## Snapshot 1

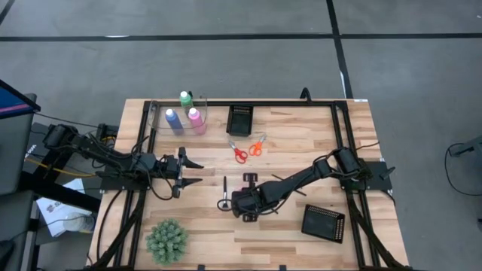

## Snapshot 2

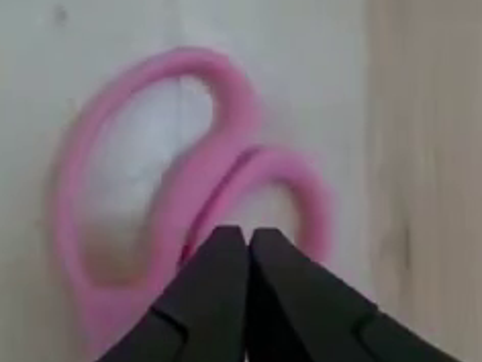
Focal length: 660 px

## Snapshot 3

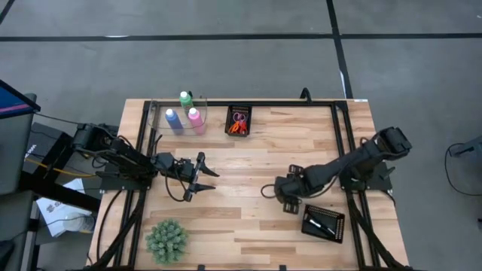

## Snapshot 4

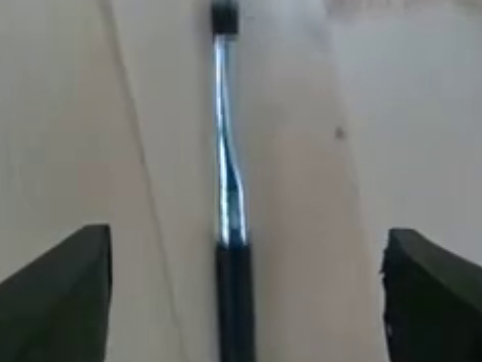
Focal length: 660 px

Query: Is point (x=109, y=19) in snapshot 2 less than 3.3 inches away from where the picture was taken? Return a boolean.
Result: False
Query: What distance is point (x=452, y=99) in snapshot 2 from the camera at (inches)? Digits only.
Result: 6.2
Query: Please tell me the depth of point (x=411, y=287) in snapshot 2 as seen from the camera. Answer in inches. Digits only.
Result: 6.1
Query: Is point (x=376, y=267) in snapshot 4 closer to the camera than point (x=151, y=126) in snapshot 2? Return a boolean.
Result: False
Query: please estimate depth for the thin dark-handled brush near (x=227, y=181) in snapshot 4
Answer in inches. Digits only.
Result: 5.7
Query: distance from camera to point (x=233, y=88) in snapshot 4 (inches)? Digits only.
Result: 5.6
